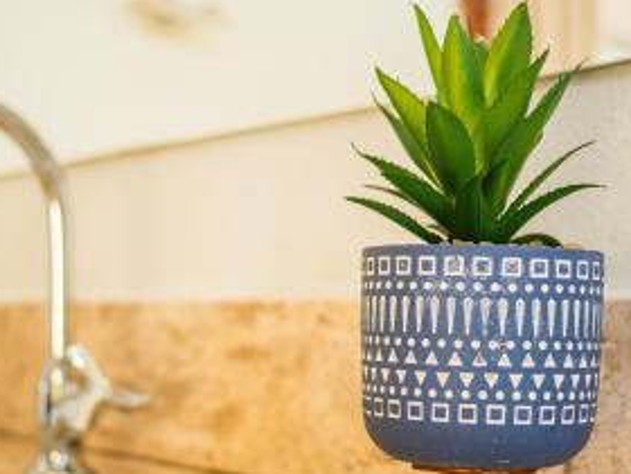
Before I go further, how long is the pot rim at x=483, y=247? Reply in plain English.
=> The maximum extent of the pot rim at x=483, y=247 is roughly 4.3 inches.
Give the depth of the chrome faucet relative to the camera. Reply in plain English.
=> The distance between the camera and the chrome faucet comes out to 43.7 inches.
Find the distance between the green succulent plant at x=472, y=138 and the blue ceramic pot at x=481, y=353. Reply in plain English.
=> The green succulent plant at x=472, y=138 and the blue ceramic pot at x=481, y=353 are 4.0 inches apart.
What would you say the width of the green succulent plant at x=472, y=138 is? Reply in plain English.
=> To grasp the green succulent plant at x=472, y=138, the gripper must open about 4.6 inches.
To pick up the blue ceramic pot at x=481, y=353, how wide is it across? Reply in plain English.
=> A grasp on the blue ceramic pot at x=481, y=353 requires a jaw opening of about 4.2 inches.
